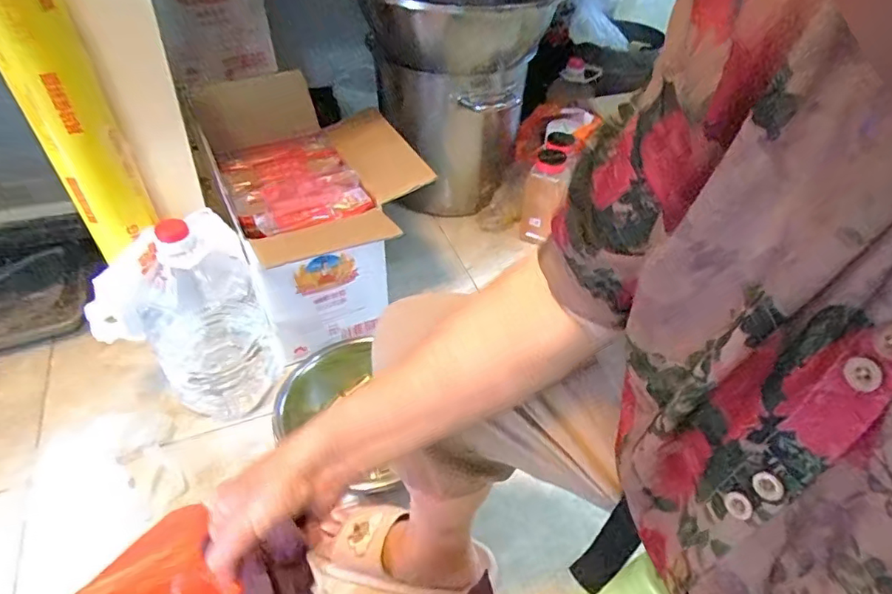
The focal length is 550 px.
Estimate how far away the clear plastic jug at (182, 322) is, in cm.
84.1
